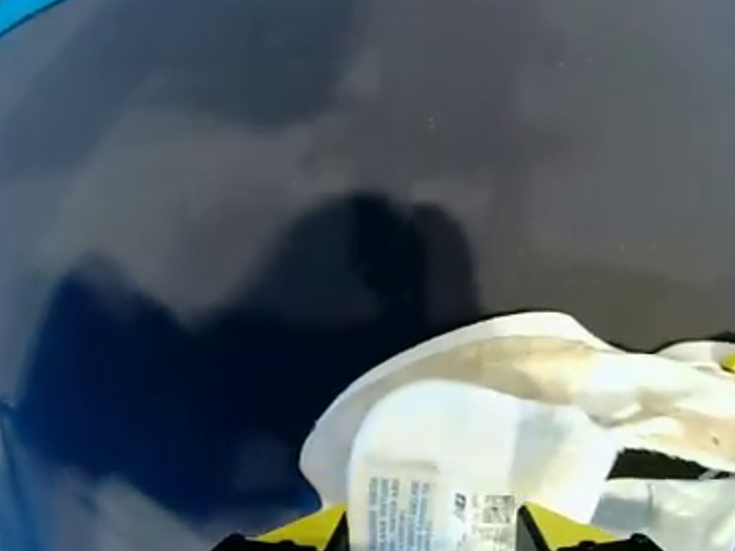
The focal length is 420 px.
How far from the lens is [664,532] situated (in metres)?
0.136

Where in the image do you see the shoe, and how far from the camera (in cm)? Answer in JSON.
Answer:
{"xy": [583, 438], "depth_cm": 10.8}

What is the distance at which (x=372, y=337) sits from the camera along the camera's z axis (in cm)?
20.1

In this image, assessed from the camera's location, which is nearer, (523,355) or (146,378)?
(523,355)

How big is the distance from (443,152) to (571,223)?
7.5 cm

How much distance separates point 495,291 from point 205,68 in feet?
0.649

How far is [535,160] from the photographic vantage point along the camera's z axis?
0.200 meters

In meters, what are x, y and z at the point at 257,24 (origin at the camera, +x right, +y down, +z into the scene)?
(-0.066, -0.141, 0.200)

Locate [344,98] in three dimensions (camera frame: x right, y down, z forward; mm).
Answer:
(-14, -90, 200)

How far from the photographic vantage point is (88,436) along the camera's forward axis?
0.204 metres

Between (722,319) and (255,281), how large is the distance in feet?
0.923

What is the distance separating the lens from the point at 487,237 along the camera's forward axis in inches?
7.89

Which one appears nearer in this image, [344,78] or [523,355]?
[523,355]

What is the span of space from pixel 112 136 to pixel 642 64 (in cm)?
31.4

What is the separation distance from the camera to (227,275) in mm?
202

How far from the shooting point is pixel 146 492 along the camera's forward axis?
0.204 metres

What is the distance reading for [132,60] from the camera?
201 millimetres
